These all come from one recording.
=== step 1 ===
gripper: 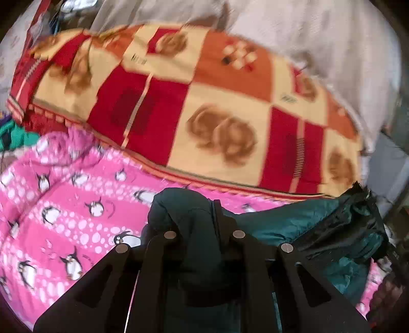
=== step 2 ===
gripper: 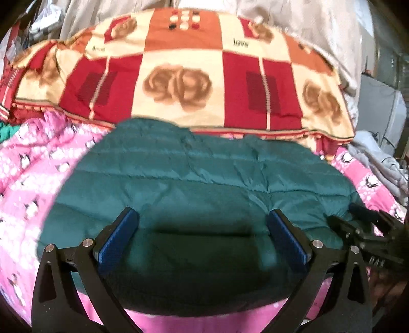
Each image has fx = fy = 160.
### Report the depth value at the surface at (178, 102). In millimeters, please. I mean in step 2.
about 420 mm

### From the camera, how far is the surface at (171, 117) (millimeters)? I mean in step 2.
about 422 mm

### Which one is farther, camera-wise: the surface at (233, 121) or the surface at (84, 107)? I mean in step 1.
the surface at (233, 121)

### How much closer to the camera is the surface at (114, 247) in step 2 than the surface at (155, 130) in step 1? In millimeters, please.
357 mm

